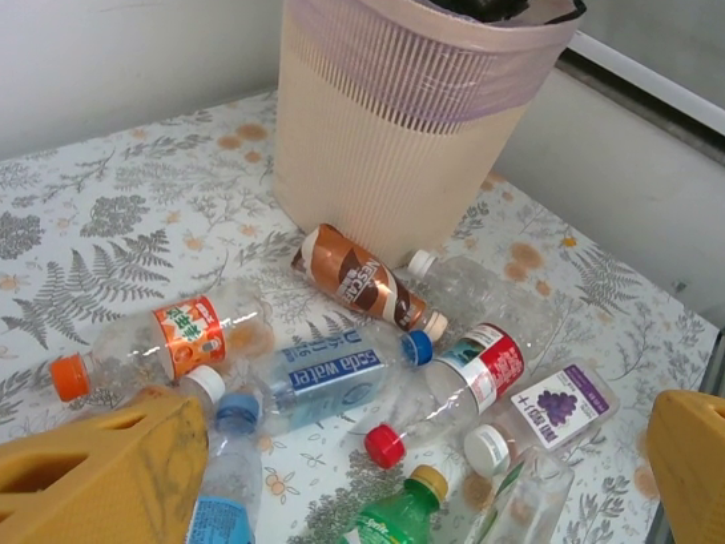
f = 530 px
To place a caption next to the white cap seen at (484, 447) outside the gap between the white cap seen at (484, 447) and the gripper, should it sit to the right or left of the white cap seen at (484, 447)?
Right
Is a right pan the correct fix for the white cap seen at (484, 447) being off-centre?
Yes
